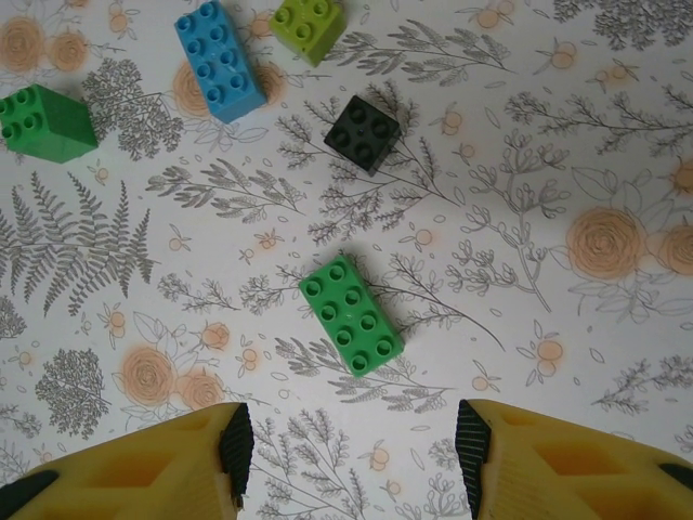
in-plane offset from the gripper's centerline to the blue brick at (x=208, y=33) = 8.3 centimetres left, then 8.8 centimetres up
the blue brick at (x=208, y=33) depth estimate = 24.6 centimetres
